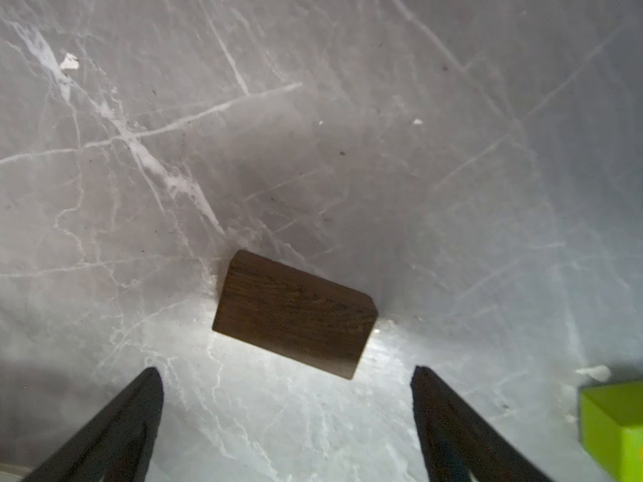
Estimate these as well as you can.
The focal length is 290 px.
How far is the dark brown block near <294, 312> from the fingertips, broken down into sideways, up-down and forward-back (inches)? Reply in plain English.
For the tool tip to get to the dark brown block near <294, 312>, move it 0.2 inches to the right, 0.3 inches up and 0.9 inches forward.
